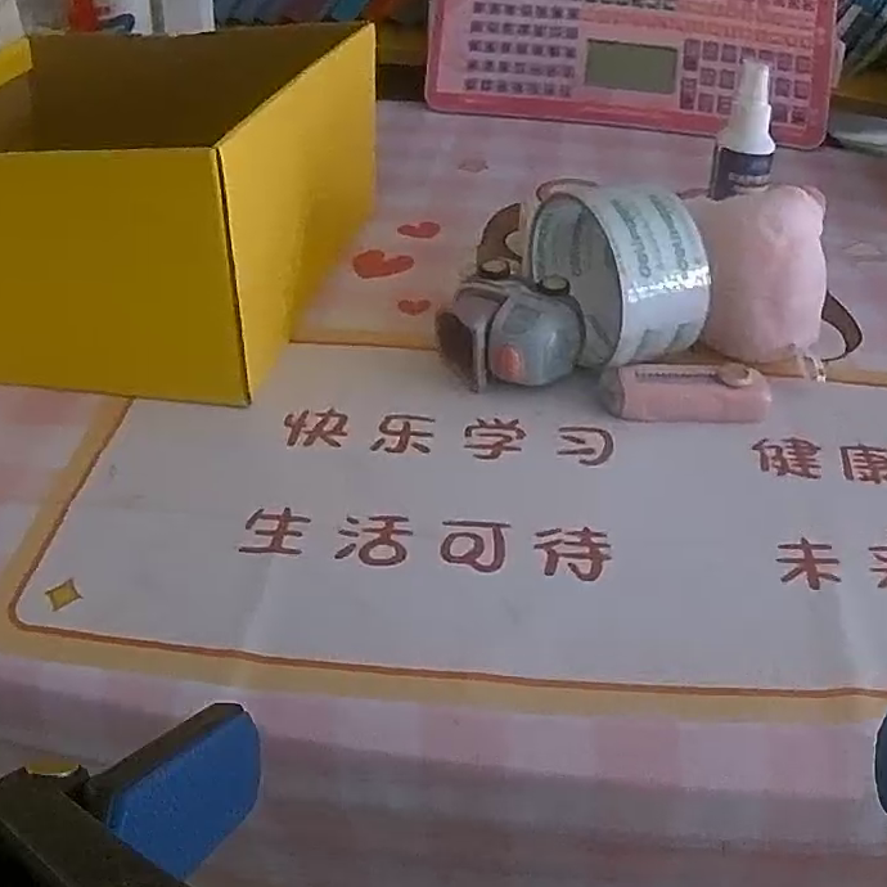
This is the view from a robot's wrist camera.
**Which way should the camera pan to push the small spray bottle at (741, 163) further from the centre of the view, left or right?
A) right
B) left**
B

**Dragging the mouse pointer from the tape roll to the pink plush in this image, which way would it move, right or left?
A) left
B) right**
B

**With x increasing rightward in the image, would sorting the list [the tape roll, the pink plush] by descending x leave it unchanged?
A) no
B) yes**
A

